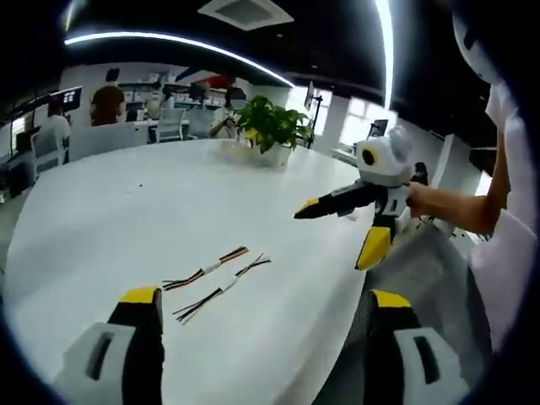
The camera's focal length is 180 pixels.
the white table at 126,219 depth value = 0.29 meters.
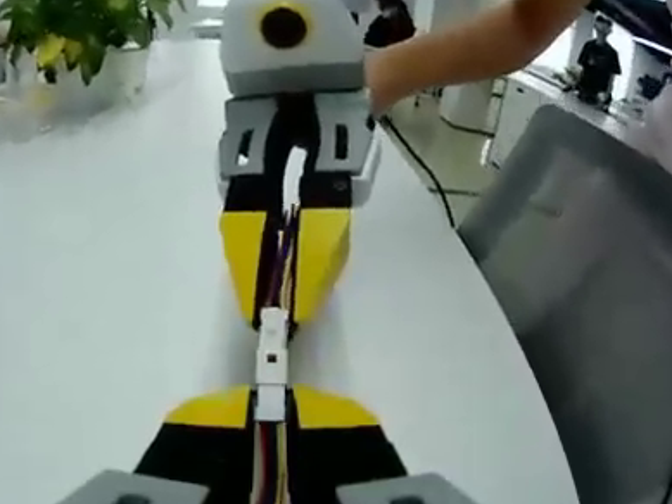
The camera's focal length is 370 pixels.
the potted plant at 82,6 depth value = 0.40 meters.
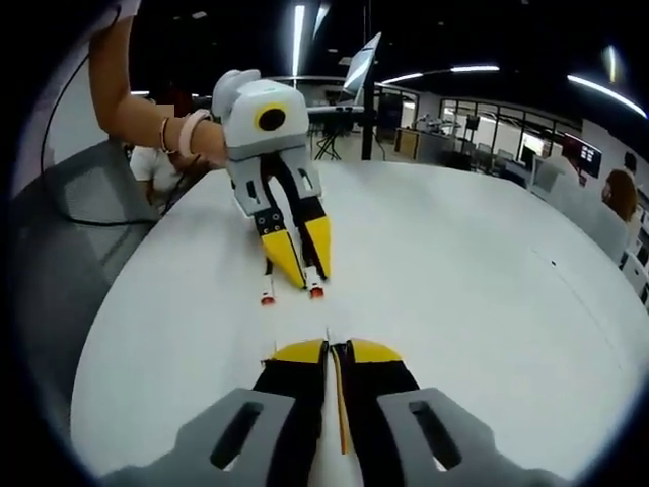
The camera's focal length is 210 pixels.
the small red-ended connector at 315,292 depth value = 0.16 meters.
